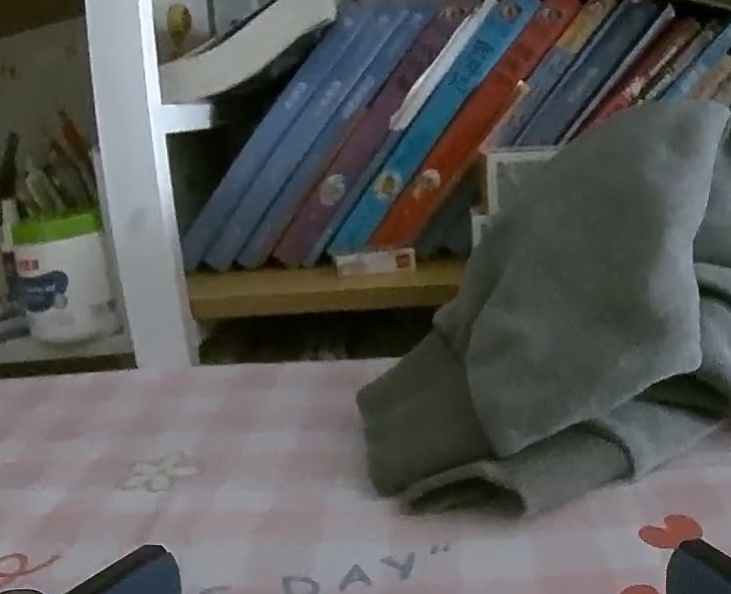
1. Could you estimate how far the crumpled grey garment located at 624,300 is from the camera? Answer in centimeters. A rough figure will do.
~30 cm
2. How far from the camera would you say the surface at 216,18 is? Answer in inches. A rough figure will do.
~27 in
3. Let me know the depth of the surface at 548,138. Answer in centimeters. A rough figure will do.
~51 cm
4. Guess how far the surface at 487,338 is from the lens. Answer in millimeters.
~319 mm
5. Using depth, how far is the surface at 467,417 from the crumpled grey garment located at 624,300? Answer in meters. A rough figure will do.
~0.08 m
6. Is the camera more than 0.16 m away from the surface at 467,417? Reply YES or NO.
YES
